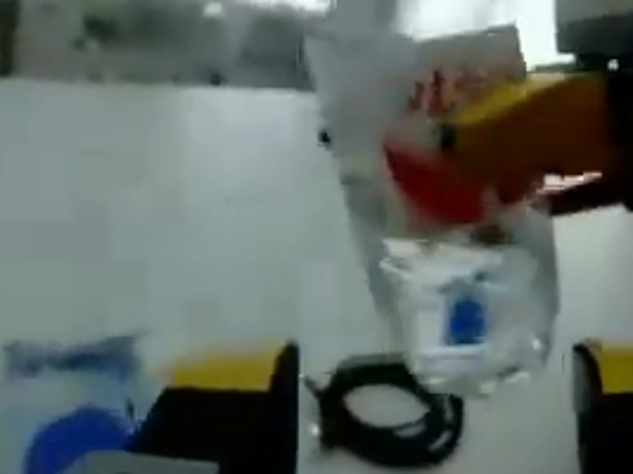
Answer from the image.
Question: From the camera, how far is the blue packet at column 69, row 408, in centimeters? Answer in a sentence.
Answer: By my estimate, the blue packet at column 69, row 408 is 28.5 cm from the camera.

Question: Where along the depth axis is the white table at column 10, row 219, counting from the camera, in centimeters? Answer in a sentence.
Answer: From the viewpoint of this photo, the white table at column 10, row 219 is 47.0 cm away.

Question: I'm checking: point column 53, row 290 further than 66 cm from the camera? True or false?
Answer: false

